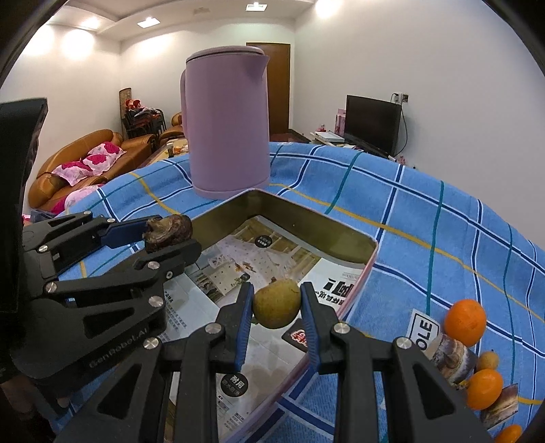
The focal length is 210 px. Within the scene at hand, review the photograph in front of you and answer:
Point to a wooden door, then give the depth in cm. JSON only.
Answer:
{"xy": [280, 89], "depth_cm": 351.2}

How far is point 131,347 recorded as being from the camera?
0.063 m

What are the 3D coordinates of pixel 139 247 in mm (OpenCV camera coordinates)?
(-161, 16, 211)

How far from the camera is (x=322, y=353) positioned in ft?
0.216

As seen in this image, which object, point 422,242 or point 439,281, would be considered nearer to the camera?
point 439,281

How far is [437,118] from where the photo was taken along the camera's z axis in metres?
0.962

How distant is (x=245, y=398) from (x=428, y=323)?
0.546 feet

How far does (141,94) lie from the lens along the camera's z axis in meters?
2.810

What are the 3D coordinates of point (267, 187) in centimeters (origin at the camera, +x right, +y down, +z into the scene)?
(-1.2, -7.9, 34.1)

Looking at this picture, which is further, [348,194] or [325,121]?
[325,121]

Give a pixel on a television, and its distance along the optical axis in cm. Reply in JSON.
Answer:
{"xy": [371, 123], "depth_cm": 152.8}

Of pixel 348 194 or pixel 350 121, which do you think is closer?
pixel 348 194

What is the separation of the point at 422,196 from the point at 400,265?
5.30 inches

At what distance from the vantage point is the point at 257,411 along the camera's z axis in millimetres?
71

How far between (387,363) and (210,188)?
30.7 centimetres

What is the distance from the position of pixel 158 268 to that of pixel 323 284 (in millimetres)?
137

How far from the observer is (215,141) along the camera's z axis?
26.2cm

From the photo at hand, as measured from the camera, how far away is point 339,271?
19.2 centimetres

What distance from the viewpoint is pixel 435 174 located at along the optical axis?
1.127 metres
